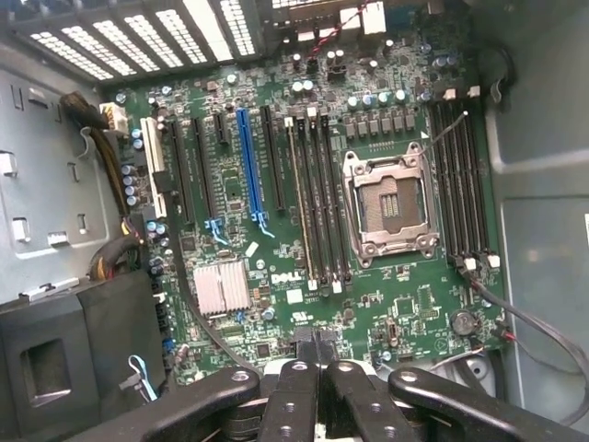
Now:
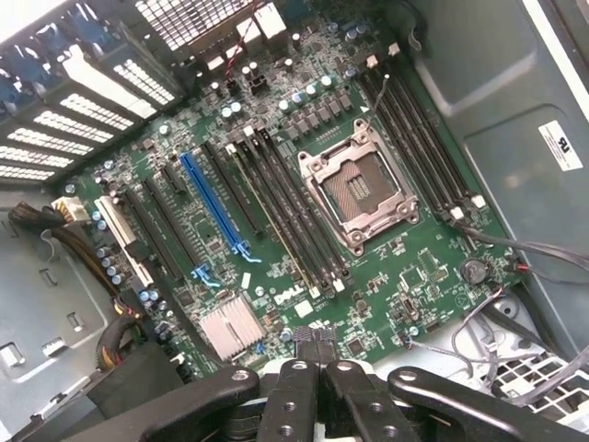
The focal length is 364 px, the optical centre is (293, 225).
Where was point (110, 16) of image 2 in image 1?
out of view
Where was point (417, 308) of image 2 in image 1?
[398, 336]
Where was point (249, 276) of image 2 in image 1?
[256, 247]
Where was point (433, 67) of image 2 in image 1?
[503, 122]
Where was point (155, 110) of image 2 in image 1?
[231, 57]
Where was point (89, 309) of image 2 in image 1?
[98, 218]
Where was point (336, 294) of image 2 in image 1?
[330, 294]
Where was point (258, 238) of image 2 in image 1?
[278, 214]
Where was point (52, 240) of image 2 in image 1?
[89, 139]
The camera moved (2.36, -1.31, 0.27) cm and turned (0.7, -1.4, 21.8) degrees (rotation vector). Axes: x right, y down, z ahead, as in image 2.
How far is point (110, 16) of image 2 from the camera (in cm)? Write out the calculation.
Same point in image 1: out of view, so can't triangulate
Estimated depth ≈ 20.1 cm
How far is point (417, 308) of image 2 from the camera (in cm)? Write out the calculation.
Same point in image 1: (398, 336)
Lens distortion: small
Corrected for the turn = (398, 336) rotated by (-0.7, 1.4, -21.8) degrees = (443, 293)
Disparity in x = 443 − 417 = 26 px
Pixels from centre = 443 − 293 = 150 px
Depth = (focal length × move right − pixels from centre × move ahead) ÷ disparity = (364 × 2.36 − 150 × 0.27) ÷ 26 = (859.04 − 40.5) ÷ 26 = 818.54 ÷ 26 = 31.5 cm
